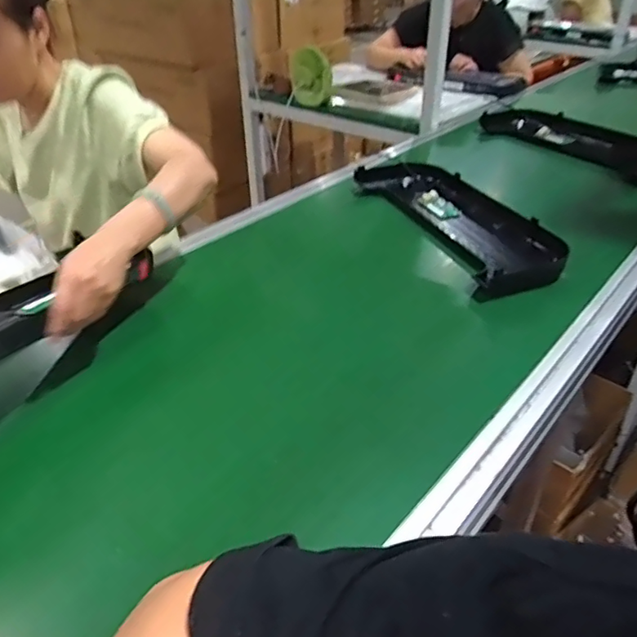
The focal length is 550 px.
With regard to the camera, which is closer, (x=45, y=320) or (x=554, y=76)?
(x=45, y=320)

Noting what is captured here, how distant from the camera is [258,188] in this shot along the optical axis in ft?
7.250

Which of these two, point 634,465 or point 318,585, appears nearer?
point 318,585

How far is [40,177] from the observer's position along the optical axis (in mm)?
1032

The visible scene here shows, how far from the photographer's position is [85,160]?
94.6 centimetres

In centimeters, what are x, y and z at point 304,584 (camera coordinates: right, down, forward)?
(-0.7, 13.0, 26.9)

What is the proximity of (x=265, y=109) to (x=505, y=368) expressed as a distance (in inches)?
56.92

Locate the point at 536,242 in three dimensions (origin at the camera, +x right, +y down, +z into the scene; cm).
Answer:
(38.0, -13.3, 96.4)

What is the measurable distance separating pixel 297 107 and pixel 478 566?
6.028ft

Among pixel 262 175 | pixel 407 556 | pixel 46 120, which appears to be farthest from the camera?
pixel 262 175

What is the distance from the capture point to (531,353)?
88.2 cm

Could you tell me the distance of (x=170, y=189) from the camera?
0.770 metres

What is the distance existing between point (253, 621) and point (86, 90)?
0.883 m

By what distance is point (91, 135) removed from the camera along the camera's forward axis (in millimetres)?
928

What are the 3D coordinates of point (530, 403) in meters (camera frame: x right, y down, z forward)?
(0.258, 0.104, 0.672)

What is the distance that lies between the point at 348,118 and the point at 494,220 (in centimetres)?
94.8

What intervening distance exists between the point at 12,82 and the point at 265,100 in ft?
3.724

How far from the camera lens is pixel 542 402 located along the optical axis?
67.4 centimetres

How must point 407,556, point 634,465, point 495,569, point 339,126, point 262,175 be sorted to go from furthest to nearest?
point 262,175, point 339,126, point 634,465, point 407,556, point 495,569

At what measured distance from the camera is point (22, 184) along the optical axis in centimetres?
107.4

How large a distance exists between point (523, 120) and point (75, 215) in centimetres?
118.1

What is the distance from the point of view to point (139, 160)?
884mm

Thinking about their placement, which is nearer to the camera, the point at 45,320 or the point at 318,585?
the point at 318,585
